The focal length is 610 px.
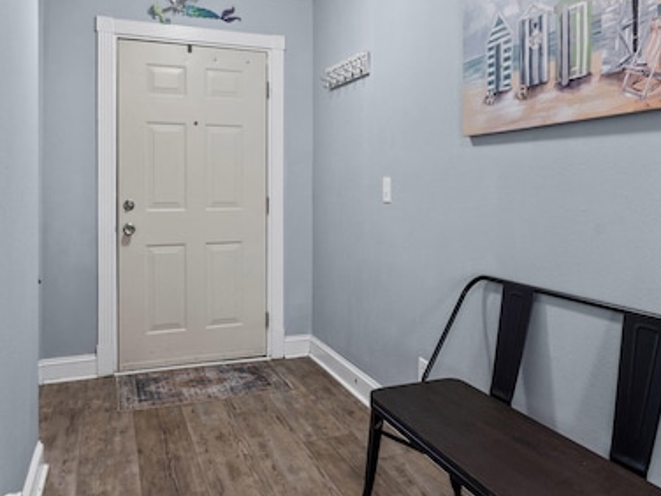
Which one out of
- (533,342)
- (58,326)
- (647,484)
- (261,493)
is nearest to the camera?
(647,484)

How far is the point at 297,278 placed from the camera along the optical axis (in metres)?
4.15

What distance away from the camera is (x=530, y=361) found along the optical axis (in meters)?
2.00

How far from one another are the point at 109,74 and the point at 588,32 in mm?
2864

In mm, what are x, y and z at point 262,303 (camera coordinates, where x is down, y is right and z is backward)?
(358, -439, -4102)

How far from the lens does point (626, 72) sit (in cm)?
154

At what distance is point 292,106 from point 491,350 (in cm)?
238

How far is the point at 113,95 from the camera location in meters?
3.64

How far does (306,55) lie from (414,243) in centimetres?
189

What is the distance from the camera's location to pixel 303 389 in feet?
11.5

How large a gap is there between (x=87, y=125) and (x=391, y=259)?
2.00 meters

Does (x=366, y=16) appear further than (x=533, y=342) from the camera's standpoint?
Yes

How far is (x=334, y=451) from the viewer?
2726mm

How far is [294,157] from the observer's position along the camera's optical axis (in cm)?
406

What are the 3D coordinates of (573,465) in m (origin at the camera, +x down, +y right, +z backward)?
(0.54, 0.62, -1.54)

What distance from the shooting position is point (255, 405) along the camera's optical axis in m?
3.27

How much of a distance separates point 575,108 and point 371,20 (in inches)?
65.4

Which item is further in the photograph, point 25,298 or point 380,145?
point 380,145

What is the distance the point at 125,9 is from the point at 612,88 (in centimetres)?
303

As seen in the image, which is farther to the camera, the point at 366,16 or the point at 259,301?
the point at 259,301

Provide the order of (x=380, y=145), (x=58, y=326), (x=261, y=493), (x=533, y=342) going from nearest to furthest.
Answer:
(x=533, y=342)
(x=261, y=493)
(x=380, y=145)
(x=58, y=326)

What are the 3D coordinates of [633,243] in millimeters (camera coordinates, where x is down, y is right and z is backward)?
(-12, 817, -1581)

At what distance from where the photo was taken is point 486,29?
2104 mm
